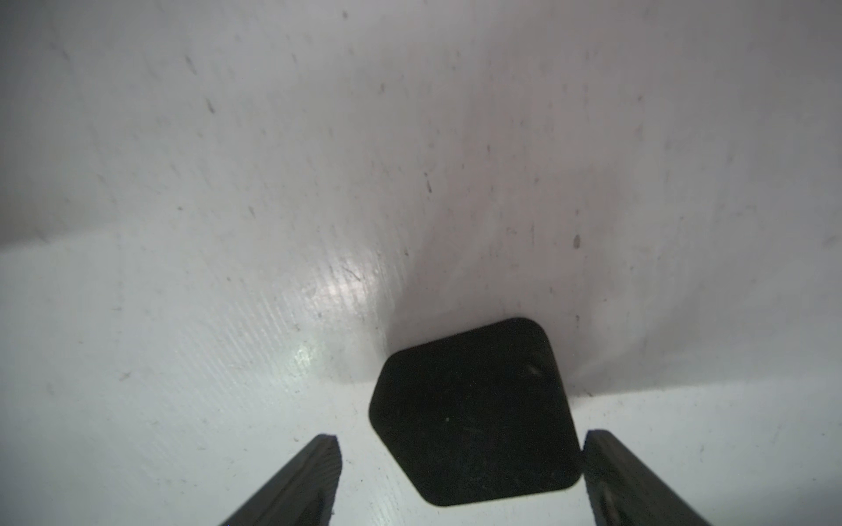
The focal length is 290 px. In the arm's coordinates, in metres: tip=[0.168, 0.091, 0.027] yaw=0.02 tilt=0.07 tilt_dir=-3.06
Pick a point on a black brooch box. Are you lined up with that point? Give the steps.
Black brooch box: pixel (473, 410)
Where the gripper would land: (444, 443)
Offset right in the image ≈ 0.008 m
Offset up in the image ≈ 0.022 m
Image right, in the arm's axes = (cos(yaw), sin(yaw)) = (cos(0.02), sin(0.02)) = (1.000, 0.020)
Image up, in the arm's axes = (-sin(yaw), cos(yaw)) = (-0.020, 1.000)
Move = offset right · image right + offset up · image up = 0.008 · (1.000, 0.020) + 0.022 · (-0.020, 1.000) = (0.008, 0.022) m
Goal = tip + move = (0.168, 0.091) + (0.008, 0.022) = (0.176, 0.113) m
Distance to move = √(0.008² + 0.022²) = 0.023 m
Lined up (within 0.02 m)? 0.023 ≥ 0.02, so no
